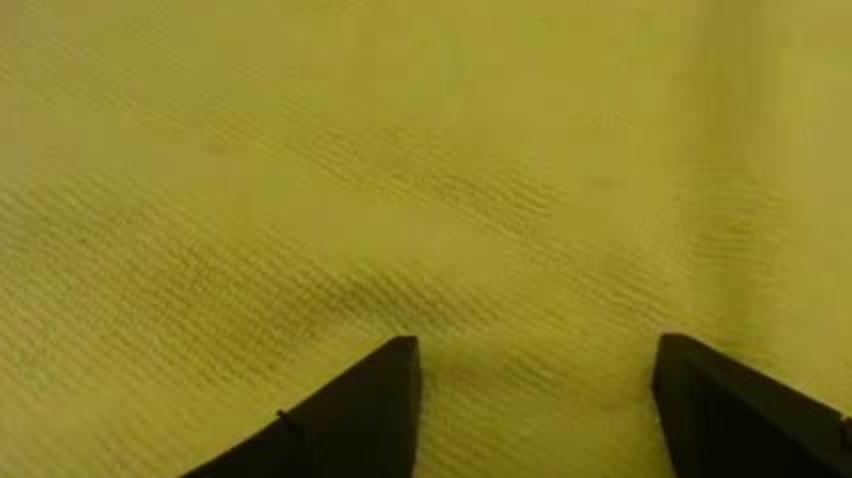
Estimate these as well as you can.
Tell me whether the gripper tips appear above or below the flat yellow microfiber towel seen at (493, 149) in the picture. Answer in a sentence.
The gripper tips appear below the flat yellow microfiber towel seen at (493, 149) in the picture.
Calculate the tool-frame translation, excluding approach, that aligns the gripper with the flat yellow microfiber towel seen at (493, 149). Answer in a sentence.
To line the gripper up with the flat yellow microfiber towel seen at (493, 149) in its own frame, it should move 0.7cm to the left and 2.9cm up.
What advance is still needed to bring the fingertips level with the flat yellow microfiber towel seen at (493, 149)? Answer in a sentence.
The axial distance from the jaws to the flat yellow microfiber towel seen at (493, 149) is 3.4cm.
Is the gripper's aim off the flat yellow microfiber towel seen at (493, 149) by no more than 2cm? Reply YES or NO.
NO
